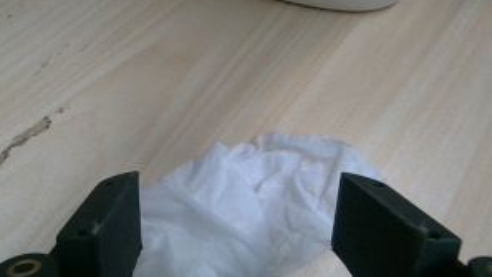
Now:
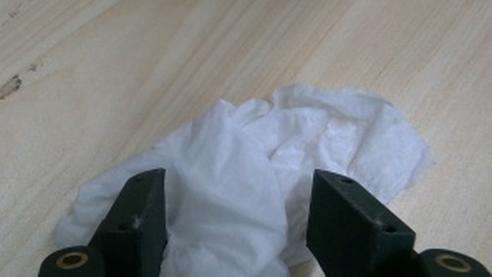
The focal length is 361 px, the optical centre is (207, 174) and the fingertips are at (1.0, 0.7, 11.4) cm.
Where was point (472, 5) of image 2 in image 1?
[418, 69]
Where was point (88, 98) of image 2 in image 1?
[106, 138]
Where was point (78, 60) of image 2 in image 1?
[98, 105]
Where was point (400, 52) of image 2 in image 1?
[361, 105]
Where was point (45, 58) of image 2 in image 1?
[71, 103]
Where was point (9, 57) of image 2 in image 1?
[41, 100]
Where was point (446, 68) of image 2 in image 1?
[397, 120]
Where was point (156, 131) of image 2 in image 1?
[163, 167]
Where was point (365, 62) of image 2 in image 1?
[332, 113]
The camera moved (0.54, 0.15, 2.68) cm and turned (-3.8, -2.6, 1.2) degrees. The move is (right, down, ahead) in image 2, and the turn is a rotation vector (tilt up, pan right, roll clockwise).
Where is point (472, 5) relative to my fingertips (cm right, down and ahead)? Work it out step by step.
Same point in image 1: (418, 69)
Lens distortion: small
Without the rotation = (418, 69) rotated by (3.8, 2.6, -1.2) degrees = (443, 34)
Parallax in x = 443 - 472 = -29 px
Pixels from centre = 443 - 207 = 236 px
Depth = (focal length * move right - pixels from centre * move ahead) / parallax = (361 * 0.54 - 236 * 2.68) / (-29) = (194.94 - 632.48) / (-29) = -437.54 / (-29) = 15.1 cm
Right of the camera ~ 11.3 cm
Down from the camera ~ -7.1 cm
Offset = (right, down, depth) - fingertips = (11.3, -7.1, 15.1) - (1.0, 0.7, 11.4) = (10.3, -7.8, 3.7) cm
Is that point where the fingertips would close? no
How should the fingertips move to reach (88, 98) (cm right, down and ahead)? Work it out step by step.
Same point in image 1: (106, 138)
Lens distortion: small
Without the rotation = (106, 138) rotated by (3.8, 2.6, -1.2) degrees = (122, 116)
Parallax in x = 122 - 88 = 34 px
Pixels from centre = 122 - 207 = -85 px
Depth = (focal length * move right - pixels from centre * move ahead) / parallax = (361 * 0.54 - (-85) * 2.68) / 34 = (194.94 - (-227.8)) / 34 = 422.74 / 34 = 12.4 cm
Right of the camera = (x - centre x) * depth / focal length = (88 - 207) * 12.4 / 361 = -4.1 cm
Down from the camera = (y - centre y) * depth / focal length = (98 - 174) * 12.4 / 361 = -2.6 cm
Offset = (right, down, depth) - fingertips = (-4.1, -2.6, 12.4) - (1.0, 0.7, 11.4) = (-5.1, -3.3, 1.0) cm
Is that point where the fingertips would close? no
